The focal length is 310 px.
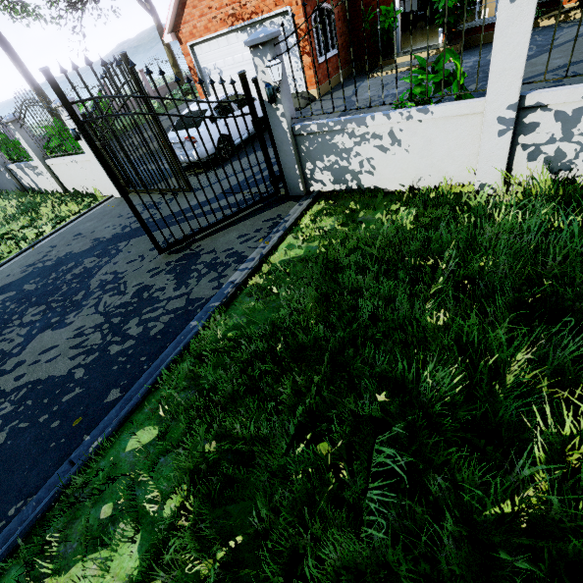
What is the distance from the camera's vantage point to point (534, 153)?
13.8ft

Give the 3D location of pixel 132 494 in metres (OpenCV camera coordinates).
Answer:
(-1.36, 1.73, 2.68)

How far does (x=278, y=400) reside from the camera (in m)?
3.00

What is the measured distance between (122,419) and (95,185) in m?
9.19

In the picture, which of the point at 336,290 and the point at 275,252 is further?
the point at 275,252

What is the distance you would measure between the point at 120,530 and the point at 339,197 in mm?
5473

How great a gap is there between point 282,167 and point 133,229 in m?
3.75

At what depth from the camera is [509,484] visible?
1929 millimetres

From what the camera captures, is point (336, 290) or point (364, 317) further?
point (336, 290)

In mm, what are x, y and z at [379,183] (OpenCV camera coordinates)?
(1536, -1896, 5498)

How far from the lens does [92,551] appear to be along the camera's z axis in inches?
96.9

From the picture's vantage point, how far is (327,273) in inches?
163

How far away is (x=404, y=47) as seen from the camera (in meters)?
13.8

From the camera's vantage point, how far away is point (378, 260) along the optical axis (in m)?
3.96

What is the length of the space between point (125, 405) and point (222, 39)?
48.0 feet

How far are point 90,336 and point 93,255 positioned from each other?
2840 millimetres

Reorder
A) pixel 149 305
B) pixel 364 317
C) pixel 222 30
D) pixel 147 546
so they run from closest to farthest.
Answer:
pixel 147 546
pixel 364 317
pixel 149 305
pixel 222 30

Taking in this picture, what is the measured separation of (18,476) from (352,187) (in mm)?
6032

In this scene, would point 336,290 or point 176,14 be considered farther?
point 176,14

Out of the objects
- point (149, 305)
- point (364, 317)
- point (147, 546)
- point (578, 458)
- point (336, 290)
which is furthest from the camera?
point (149, 305)

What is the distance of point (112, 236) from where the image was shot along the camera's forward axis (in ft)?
23.8

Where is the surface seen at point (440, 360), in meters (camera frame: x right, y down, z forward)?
(1.31, 0.61, 2.78)

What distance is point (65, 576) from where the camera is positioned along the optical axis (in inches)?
93.8
